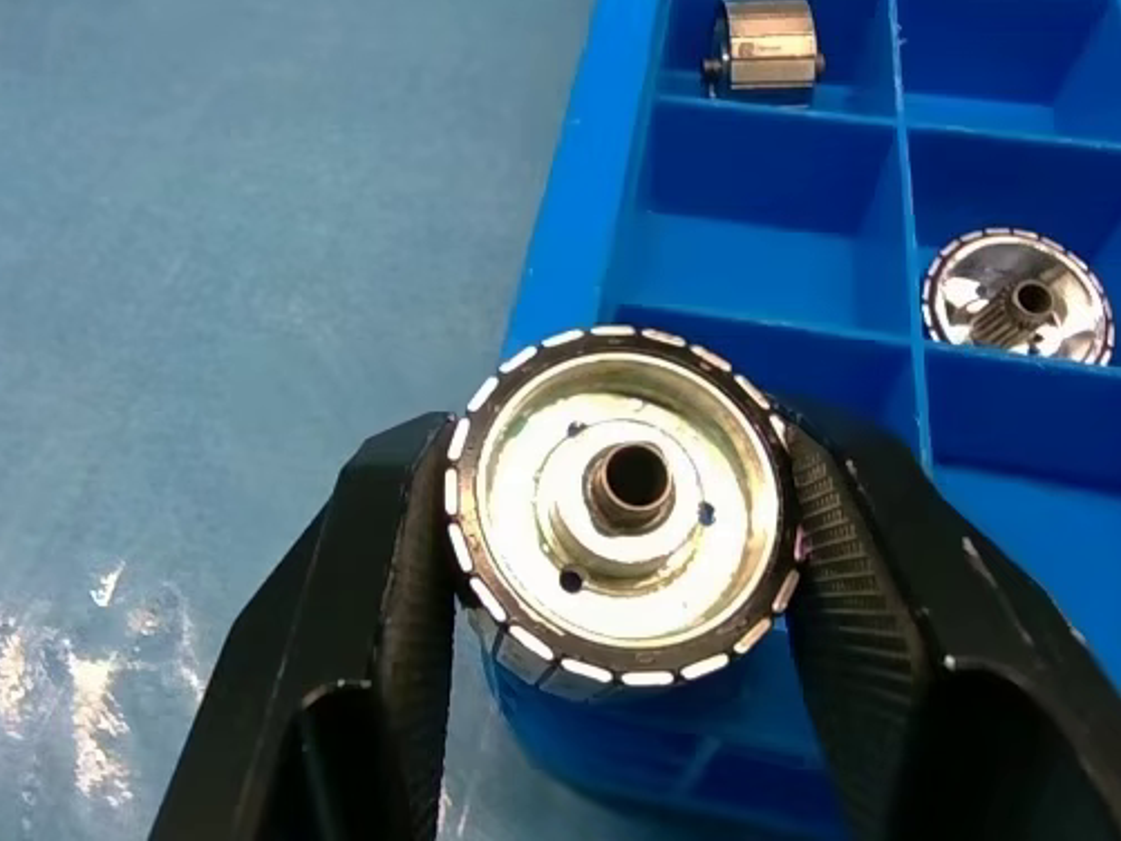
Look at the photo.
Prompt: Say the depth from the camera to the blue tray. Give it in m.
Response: ~0.201 m

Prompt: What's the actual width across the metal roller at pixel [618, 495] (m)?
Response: ~0.036 m

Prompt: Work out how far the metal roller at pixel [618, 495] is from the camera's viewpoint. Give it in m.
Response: ~0.090 m

